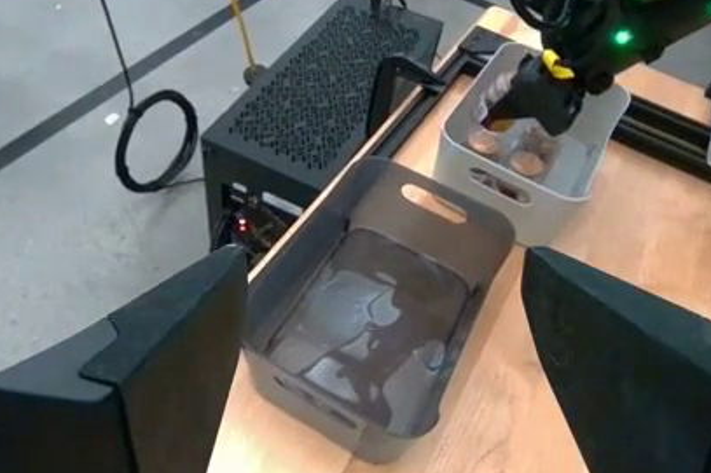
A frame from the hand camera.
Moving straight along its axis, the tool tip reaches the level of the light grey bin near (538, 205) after thirty-four centimetres.
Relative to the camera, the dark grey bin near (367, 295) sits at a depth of forty-seven centimetres.
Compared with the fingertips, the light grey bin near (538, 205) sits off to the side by sixteen centimetres to the right.
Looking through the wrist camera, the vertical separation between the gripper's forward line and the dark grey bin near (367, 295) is nineteen centimetres down.
